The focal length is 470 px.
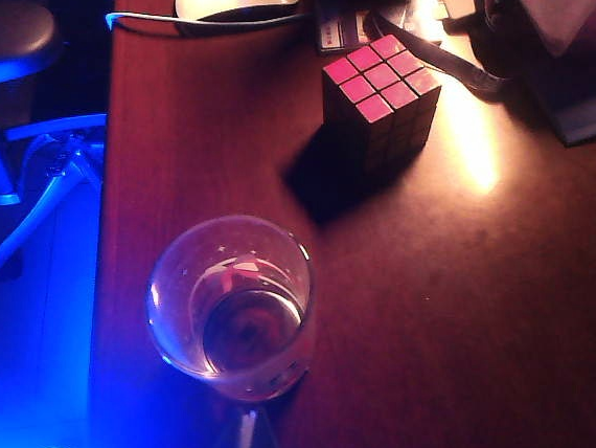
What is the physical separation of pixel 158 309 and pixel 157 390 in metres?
0.089

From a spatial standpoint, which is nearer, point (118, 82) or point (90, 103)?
point (118, 82)

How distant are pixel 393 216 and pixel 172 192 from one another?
163mm

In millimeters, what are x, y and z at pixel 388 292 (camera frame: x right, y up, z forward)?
(59, -45, 309)

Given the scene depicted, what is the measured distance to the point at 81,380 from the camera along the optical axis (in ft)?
3.459

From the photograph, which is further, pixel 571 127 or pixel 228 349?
pixel 571 127

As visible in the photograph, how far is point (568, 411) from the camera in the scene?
27.0cm

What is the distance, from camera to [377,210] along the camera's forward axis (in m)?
0.337

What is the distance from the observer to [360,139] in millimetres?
322

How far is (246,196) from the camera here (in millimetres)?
348

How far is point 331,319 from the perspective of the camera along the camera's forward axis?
11.90 inches

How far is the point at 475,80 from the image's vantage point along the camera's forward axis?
38.2 centimetres

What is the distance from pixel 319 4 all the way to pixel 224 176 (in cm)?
19.0

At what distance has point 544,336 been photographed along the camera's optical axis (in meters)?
0.291

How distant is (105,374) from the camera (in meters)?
0.293

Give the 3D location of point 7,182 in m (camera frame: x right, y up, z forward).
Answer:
(-0.439, 0.062, 0.720)

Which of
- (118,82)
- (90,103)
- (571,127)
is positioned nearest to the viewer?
(571,127)

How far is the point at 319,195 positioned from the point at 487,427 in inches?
7.12

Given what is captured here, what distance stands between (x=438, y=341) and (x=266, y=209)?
146mm

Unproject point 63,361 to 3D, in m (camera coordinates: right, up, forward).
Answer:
(-0.535, -0.313, 1.078)

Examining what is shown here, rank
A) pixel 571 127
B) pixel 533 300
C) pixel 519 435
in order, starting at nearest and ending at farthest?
pixel 519 435 < pixel 533 300 < pixel 571 127

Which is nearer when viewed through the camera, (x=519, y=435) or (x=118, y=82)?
(x=519, y=435)

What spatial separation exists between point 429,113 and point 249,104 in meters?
0.144
